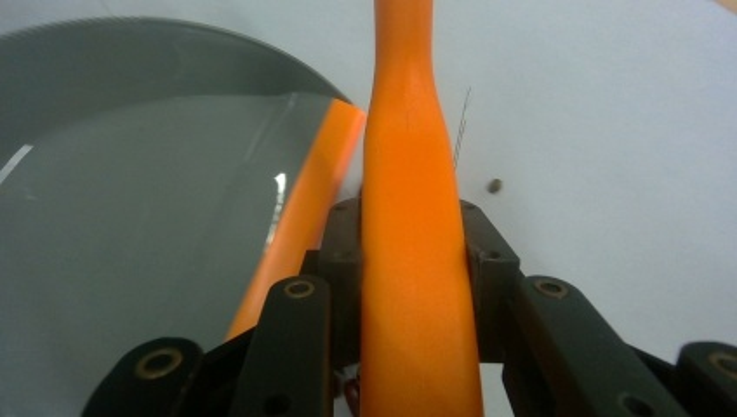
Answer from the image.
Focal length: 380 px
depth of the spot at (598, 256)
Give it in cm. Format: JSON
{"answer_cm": 15.4}
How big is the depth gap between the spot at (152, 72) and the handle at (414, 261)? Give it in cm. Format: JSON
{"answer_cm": 9.7}
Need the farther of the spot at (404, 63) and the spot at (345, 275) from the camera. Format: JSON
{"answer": "spot at (404, 63)"}
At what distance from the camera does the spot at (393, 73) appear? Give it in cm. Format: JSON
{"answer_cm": 11.0}
